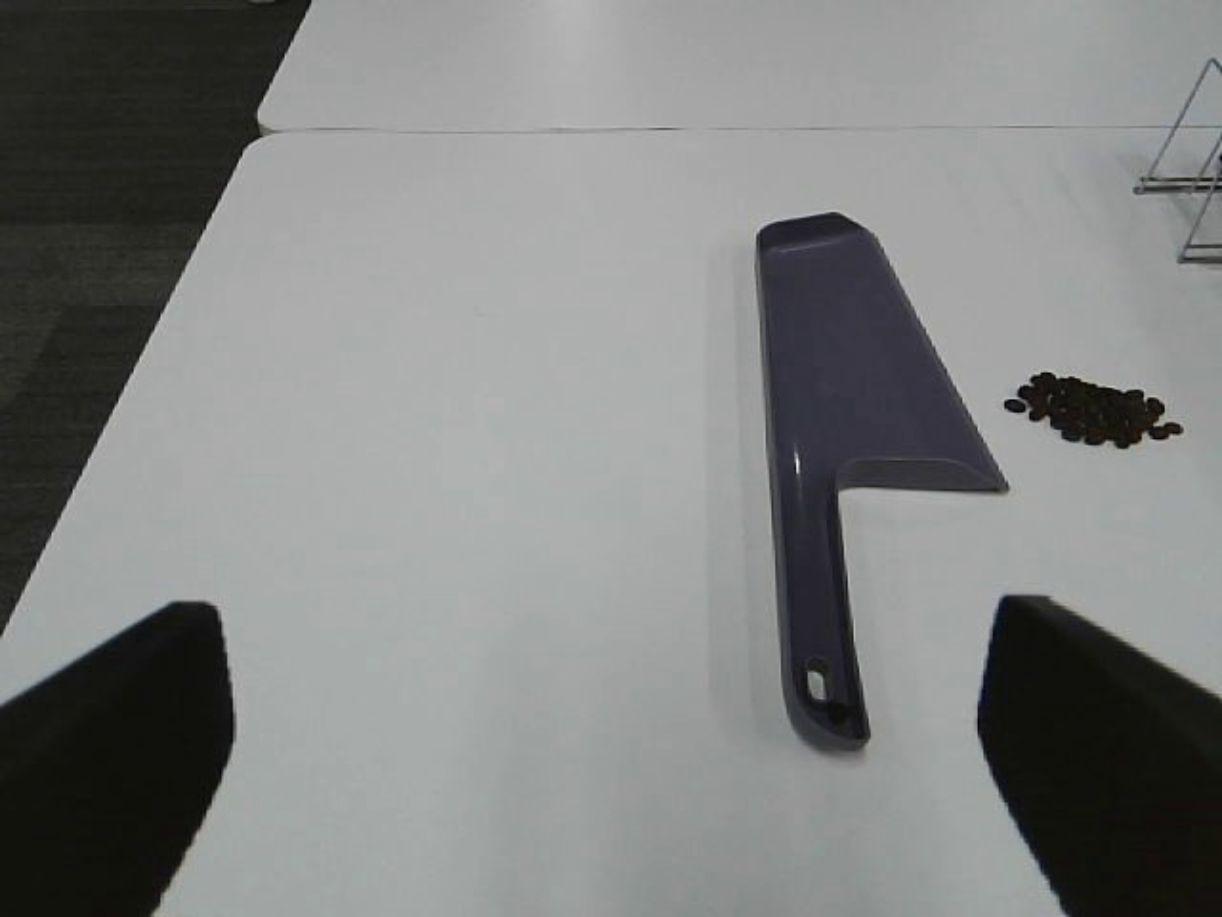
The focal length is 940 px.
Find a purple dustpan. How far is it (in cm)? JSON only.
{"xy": [860, 362], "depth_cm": 50.6}
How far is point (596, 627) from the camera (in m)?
0.411
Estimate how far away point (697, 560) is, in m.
0.433
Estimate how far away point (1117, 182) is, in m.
0.617
